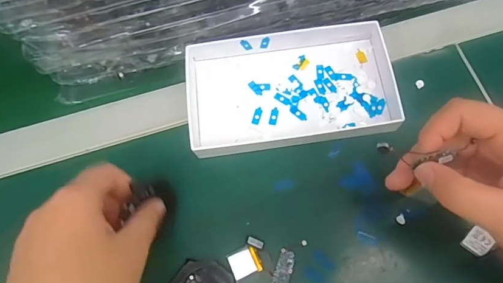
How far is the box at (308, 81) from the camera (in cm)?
32.7
